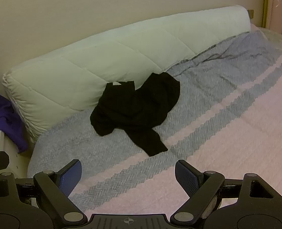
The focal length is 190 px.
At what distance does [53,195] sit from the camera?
0.07 m

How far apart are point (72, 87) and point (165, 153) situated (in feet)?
1.34

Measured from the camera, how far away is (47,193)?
0.217 ft

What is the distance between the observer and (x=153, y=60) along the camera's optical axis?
739 mm

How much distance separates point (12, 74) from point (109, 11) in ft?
1.48

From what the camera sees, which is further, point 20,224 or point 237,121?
point 237,121

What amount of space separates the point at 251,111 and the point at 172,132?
0.956 ft

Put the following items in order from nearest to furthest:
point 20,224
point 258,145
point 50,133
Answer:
point 20,224 → point 258,145 → point 50,133

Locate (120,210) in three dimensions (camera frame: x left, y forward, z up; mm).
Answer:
(45, 399, -226)

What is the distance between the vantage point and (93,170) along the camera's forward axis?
19.57 inches

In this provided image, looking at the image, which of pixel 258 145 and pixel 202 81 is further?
pixel 202 81

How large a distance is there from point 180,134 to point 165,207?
226mm

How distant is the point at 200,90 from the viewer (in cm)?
66.5

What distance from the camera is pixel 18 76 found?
565mm

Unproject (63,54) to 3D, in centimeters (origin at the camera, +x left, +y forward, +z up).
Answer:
(27.3, 60.2, 21.5)

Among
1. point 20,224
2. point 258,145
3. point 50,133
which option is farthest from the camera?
point 50,133

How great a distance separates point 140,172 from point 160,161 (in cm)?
6.2

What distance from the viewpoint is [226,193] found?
81mm

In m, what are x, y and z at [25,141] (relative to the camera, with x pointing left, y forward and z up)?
(0.468, 0.652, -0.111)

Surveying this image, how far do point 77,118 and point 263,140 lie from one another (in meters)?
0.64

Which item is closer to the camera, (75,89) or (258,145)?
(258,145)

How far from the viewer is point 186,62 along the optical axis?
2.567 ft

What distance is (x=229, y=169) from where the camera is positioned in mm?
434
